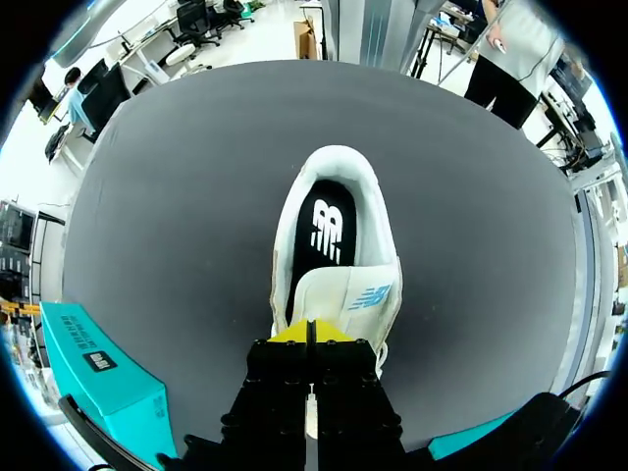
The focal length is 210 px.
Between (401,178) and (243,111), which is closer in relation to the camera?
(401,178)

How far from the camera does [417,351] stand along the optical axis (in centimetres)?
20.3

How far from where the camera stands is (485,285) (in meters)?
0.21

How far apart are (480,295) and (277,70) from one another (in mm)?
534

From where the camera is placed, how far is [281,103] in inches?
11.37

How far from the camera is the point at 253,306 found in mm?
226

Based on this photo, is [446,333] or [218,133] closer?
[446,333]

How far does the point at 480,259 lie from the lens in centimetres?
22.0

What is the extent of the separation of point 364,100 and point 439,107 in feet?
0.51

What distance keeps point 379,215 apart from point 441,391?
261 mm

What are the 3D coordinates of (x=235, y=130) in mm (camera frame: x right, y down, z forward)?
(-122, -177, 282)

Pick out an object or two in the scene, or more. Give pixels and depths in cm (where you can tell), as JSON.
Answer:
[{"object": "black insole", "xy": [324, 225], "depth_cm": 19.2}, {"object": "blue-logoed tongue", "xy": [343, 300]}]

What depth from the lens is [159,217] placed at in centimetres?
25.9

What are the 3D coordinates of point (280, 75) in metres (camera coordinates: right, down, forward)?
(-0.064, -0.327, 0.310)

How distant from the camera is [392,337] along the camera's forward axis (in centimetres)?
21.0

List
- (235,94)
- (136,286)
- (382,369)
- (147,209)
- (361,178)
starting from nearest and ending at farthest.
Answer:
(361,178) < (382,369) < (136,286) < (147,209) < (235,94)

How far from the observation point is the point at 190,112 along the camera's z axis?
1.001 feet

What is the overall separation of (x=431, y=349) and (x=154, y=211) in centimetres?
44.8
